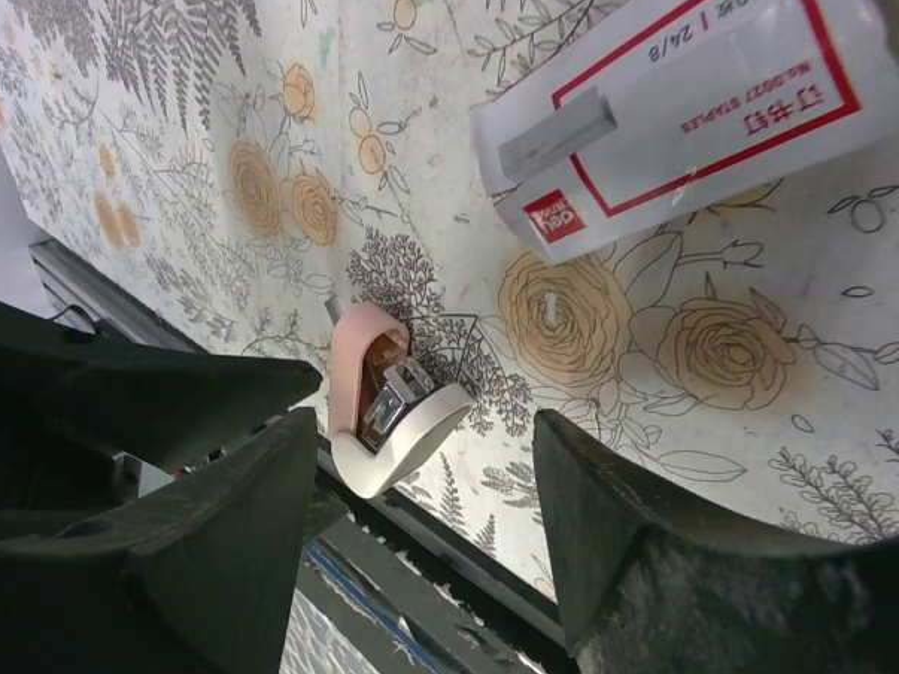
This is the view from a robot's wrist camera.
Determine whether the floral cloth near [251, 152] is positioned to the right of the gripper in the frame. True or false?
false
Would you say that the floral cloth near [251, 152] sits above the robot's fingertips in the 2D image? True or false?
true
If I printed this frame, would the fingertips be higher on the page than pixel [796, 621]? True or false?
true
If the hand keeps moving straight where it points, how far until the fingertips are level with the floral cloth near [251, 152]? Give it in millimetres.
roughly 124 millimetres
